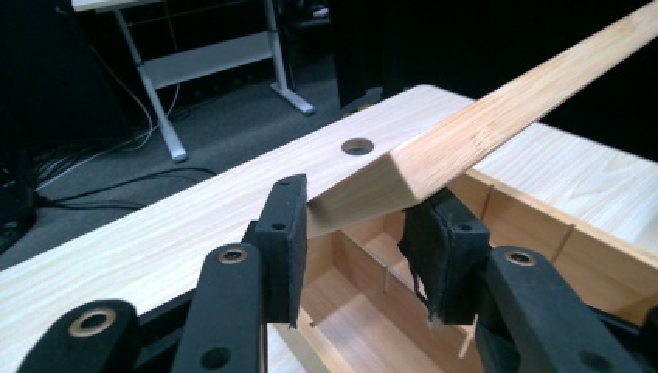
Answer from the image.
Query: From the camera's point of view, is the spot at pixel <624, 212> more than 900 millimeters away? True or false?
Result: False.
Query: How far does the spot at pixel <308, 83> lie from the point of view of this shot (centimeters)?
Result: Depth: 230.6 centimeters.
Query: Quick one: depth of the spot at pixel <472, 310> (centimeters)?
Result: The spot at pixel <472, 310> sits about 7.9 centimeters away.
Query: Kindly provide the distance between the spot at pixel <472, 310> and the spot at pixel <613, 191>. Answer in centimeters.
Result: It comes to 43.7 centimeters.
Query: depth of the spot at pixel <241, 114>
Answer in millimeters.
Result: I'd estimate 2028 millimeters.
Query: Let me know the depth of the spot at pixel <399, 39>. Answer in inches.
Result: 60.5 inches, roughly.
